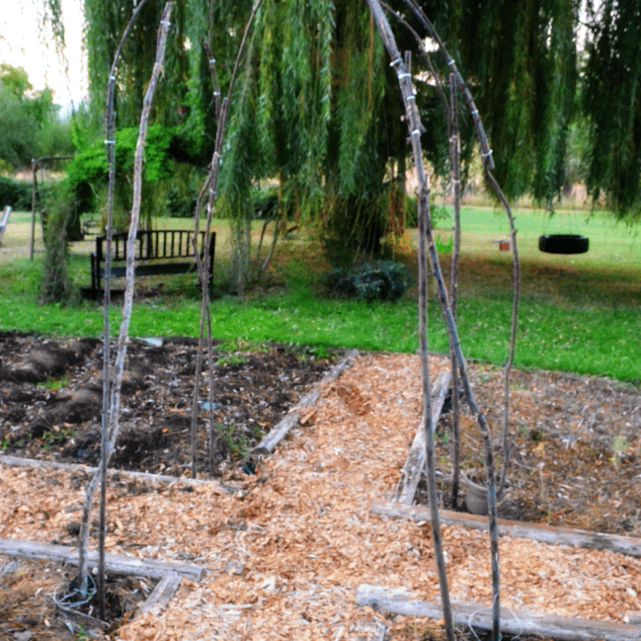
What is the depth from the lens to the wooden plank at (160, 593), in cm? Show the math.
Opposite edges: (176, 572), (142, 613)
True size across the line of sight ≈ 19.5 cm
Size in the image = √((176 - 142)² + (613 - 572)²) = 53 px
Focal length ≈ 760 px
Depth = focal length × true size / size in the image = 760 × 19.5 / 53 = 279.6 cm
